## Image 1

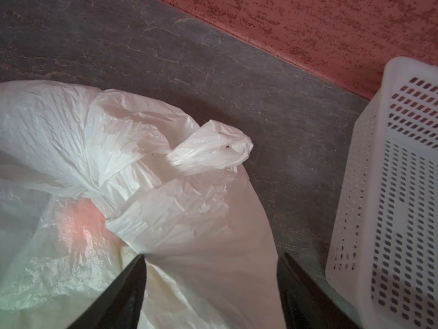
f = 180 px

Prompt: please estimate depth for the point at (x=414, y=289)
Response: about 27.2cm

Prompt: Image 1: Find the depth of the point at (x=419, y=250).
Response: about 29.2cm

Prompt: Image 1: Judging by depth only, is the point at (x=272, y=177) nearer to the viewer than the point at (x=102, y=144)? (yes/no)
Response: no

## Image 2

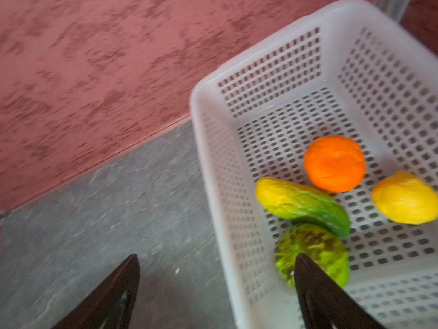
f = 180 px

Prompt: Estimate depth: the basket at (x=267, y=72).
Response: about 30.3cm

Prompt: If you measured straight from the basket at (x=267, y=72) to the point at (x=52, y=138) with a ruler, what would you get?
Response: about 47.7cm

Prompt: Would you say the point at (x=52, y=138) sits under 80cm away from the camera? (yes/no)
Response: yes

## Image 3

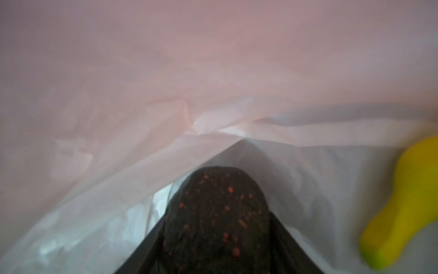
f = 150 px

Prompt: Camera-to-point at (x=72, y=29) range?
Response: about 21.0cm

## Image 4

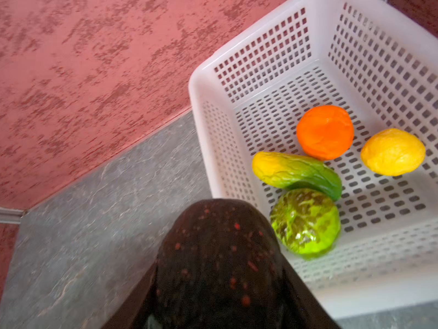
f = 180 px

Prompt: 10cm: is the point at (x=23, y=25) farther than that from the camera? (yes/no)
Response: yes

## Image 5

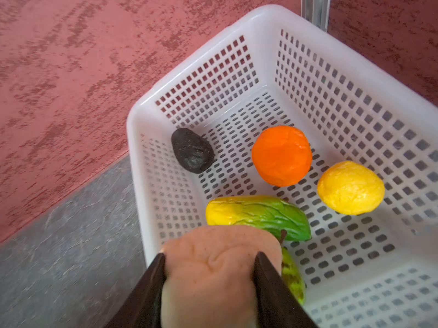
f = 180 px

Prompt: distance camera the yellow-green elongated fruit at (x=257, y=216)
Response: about 21.2cm

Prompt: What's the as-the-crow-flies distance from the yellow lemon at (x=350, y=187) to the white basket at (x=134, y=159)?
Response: about 24.9cm

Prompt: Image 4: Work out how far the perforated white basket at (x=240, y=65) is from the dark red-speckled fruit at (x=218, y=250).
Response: about 33.0cm

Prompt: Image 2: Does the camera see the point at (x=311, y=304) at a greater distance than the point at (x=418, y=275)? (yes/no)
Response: no

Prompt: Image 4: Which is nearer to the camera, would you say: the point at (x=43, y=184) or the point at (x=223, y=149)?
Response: the point at (x=223, y=149)

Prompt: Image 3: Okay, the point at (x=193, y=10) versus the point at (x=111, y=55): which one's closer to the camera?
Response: the point at (x=193, y=10)

